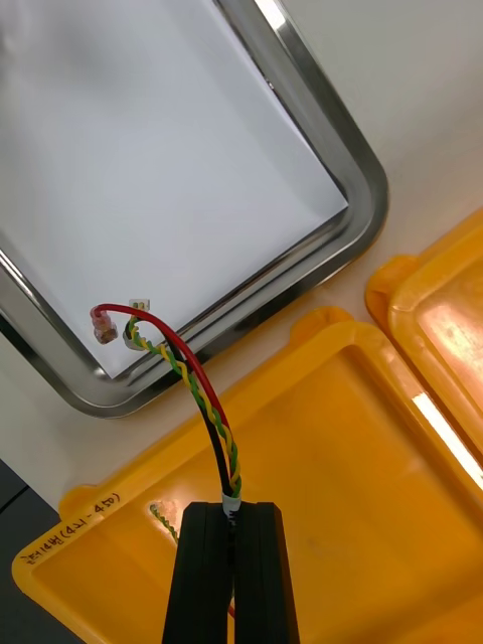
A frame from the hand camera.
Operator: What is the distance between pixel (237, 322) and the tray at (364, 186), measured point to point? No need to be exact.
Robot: 0.11 metres
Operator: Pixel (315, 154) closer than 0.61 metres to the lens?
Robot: Yes
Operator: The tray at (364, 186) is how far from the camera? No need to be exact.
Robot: 0.24 metres
